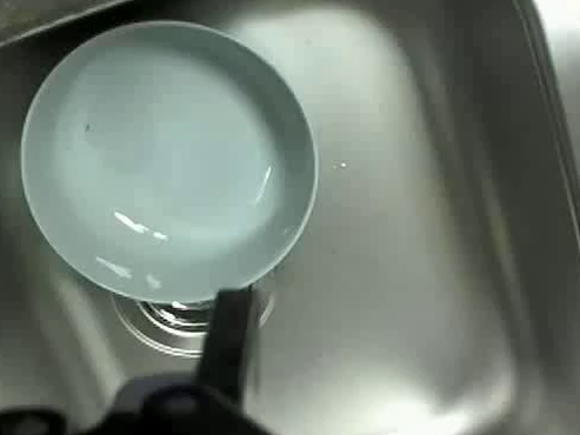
**Question:** Is the sink at <399, 374> less than 120 centimetres away from where the picture was taken?
**Answer:** yes

**Question:** What is the direct line distance between the drain at <161, 334> and the pale bowl at <167, 164>?
**Answer:** 12.5 centimetres

**Question:** I'd like the distance from the camera to the drain at <161, 334>.
**Answer:** 61.3 centimetres

**Question:** camera to the pale bowl at <167, 164> distance pls
**Answer:** 57.6 centimetres

**Question:** Depth estimate for pixel <318, 20>, please.
**Answer:** 57.0 centimetres

**Question:** Of the two, pixel <467, 359> and pixel <182, 29>, which one is farther back?
**Answer:** pixel <467, 359>

